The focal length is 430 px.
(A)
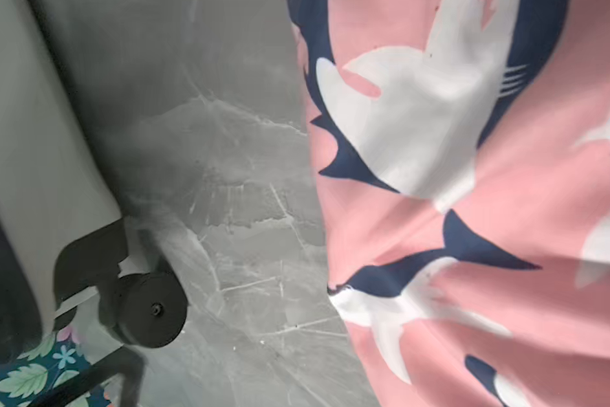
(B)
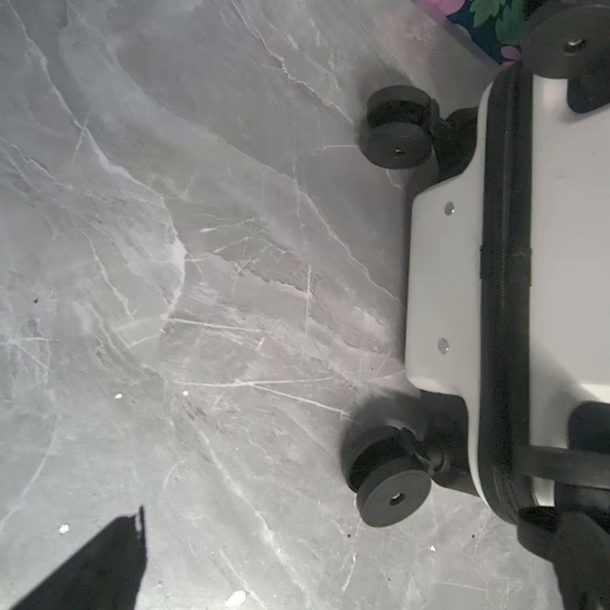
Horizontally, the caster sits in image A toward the left.
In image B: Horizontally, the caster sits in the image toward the right.
